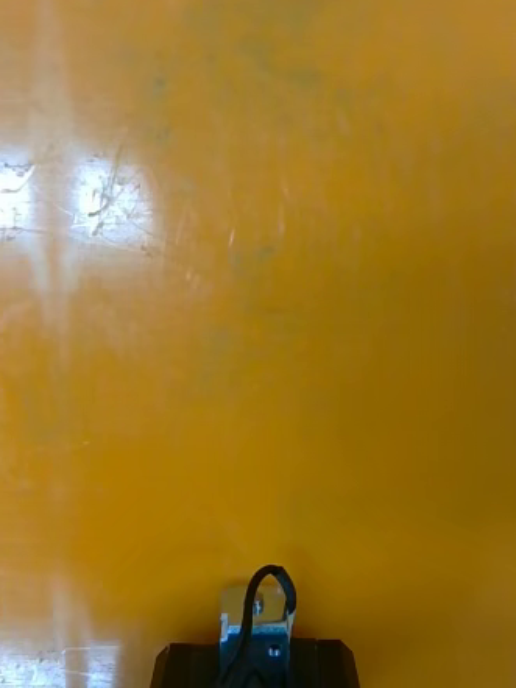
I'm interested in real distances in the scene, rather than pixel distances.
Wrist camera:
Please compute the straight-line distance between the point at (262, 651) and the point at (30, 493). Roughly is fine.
approximately 4 centimetres

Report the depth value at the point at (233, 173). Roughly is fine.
approximately 9 centimetres

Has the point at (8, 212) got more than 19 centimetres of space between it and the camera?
no

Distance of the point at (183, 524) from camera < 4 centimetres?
no

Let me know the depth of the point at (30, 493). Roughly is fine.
approximately 9 centimetres

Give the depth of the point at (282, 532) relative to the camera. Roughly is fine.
approximately 10 centimetres

